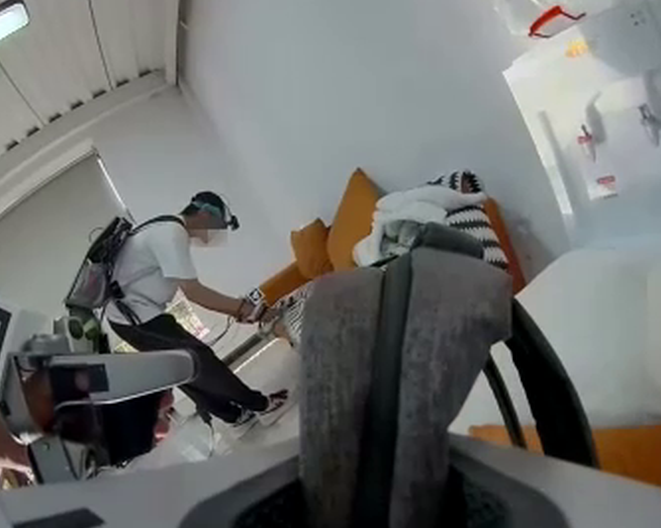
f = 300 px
The camera's distance to pixel (594, 34) comes out to twenty-seven centimetres.
The camera depth at pixel (250, 343) is two hundred eighty-eight centimetres.
The estimated depth of pixel (226, 99) from the camera is two hundred sixteen centimetres.
